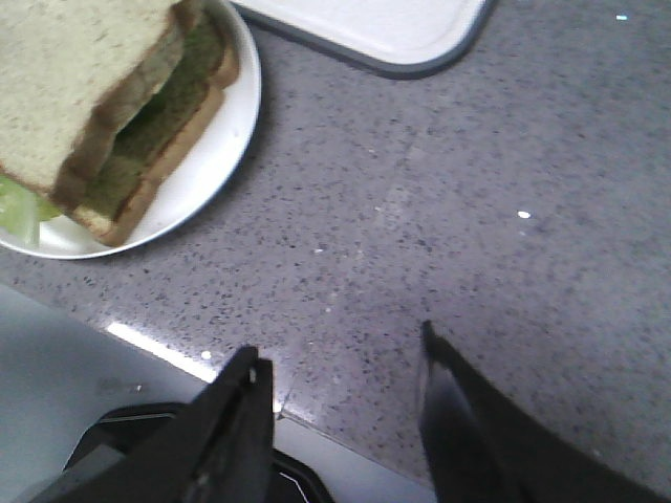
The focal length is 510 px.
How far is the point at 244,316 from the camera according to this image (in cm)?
27.4

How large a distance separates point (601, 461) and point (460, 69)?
221 millimetres

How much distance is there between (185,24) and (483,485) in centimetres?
24.7

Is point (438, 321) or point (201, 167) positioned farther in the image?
point (201, 167)

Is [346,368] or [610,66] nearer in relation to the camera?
[346,368]

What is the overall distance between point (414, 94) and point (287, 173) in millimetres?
88

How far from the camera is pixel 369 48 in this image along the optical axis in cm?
30.7

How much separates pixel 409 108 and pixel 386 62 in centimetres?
3.0

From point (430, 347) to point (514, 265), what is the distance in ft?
0.59

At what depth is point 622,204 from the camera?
0.918ft

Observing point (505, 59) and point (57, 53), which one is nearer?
point (57, 53)

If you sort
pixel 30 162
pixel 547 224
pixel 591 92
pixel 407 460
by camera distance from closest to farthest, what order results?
pixel 30 162 → pixel 407 460 → pixel 547 224 → pixel 591 92

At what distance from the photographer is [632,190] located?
0.28m

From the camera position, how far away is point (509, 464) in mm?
67

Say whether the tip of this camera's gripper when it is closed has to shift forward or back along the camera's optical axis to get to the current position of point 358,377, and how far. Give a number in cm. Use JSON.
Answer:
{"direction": "forward", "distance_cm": 14.6}

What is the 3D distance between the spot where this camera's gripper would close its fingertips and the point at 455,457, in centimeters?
3.5

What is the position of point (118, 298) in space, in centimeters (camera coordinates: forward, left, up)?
(28.0, 11.5, -3.2)

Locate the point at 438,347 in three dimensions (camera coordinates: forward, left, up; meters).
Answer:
(0.107, -0.022, -0.022)

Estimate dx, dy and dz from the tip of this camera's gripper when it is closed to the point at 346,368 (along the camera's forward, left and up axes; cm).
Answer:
(14.7, -0.4, -3.4)

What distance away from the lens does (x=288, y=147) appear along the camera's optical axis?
0.984 ft

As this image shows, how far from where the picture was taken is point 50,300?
11.12 inches

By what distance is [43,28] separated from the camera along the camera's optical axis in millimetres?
251

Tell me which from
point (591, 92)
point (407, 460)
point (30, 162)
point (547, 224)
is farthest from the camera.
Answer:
point (591, 92)

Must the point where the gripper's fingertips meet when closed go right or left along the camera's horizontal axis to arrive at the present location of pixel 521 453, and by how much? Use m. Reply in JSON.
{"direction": "right", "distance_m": 0.023}

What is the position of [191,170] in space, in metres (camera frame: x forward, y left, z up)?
(0.293, 0.080, 0.039)

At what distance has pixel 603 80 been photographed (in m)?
0.30

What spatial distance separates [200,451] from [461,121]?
0.26 m
